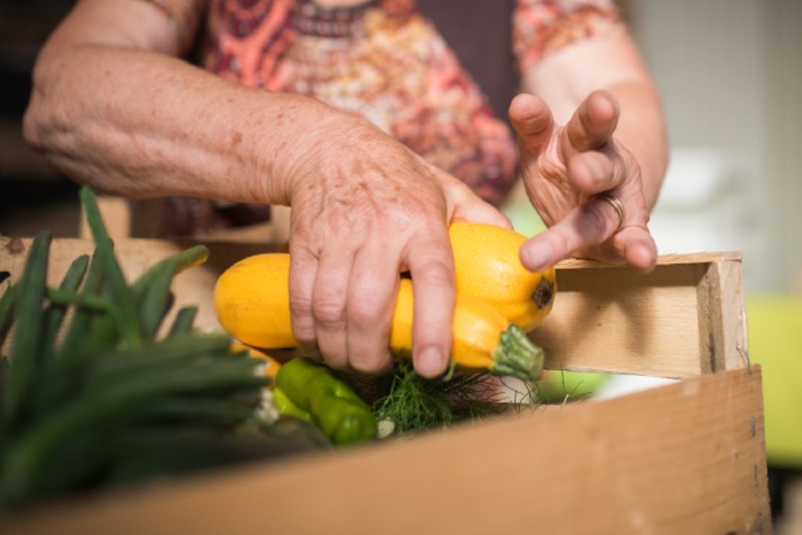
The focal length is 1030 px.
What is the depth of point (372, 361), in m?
0.610
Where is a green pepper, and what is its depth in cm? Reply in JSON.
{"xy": [326, 401], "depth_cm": 62.6}
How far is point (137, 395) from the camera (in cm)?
46.2
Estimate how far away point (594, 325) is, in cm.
73.1
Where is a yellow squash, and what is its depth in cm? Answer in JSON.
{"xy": [270, 320], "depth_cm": 68.1}
